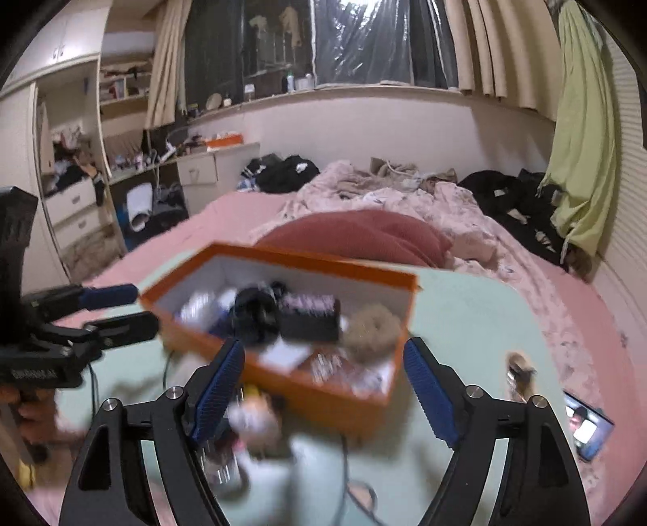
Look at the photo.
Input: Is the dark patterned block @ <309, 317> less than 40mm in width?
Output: no
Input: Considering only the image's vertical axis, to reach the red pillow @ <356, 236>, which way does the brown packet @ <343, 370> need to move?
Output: up
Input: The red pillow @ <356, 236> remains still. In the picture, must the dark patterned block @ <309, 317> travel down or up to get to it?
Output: up
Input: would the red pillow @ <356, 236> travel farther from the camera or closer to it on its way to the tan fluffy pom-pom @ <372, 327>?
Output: closer
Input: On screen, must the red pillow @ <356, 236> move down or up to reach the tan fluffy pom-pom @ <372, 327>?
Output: down
